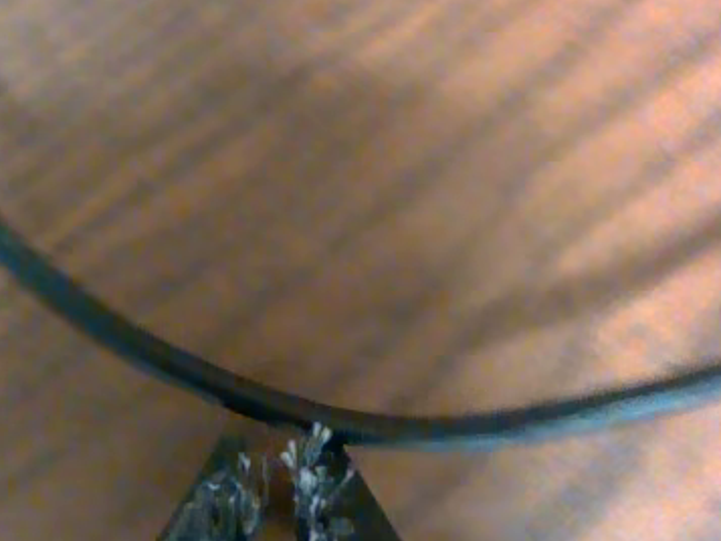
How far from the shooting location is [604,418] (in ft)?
0.353

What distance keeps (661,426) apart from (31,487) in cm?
9.8

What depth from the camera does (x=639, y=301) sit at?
0.111 metres

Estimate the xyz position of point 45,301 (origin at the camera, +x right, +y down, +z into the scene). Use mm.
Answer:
(-50, 5, 98)

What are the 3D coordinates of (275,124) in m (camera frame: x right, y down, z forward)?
(-0.014, -0.024, 0.107)

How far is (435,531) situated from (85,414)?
0.186ft

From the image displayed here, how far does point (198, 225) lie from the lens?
0.338 ft

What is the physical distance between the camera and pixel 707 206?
114 mm

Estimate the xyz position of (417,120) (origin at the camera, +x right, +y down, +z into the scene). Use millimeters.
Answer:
(9, -25, 110)

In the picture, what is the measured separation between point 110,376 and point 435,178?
0.061m

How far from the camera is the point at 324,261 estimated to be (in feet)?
0.345

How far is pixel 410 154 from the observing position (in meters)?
0.109

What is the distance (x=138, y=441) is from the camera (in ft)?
0.322

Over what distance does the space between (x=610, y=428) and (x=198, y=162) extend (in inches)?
3.03

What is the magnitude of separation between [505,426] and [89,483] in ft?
0.212

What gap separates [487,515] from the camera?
0.341ft

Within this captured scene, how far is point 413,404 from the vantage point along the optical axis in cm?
10.4
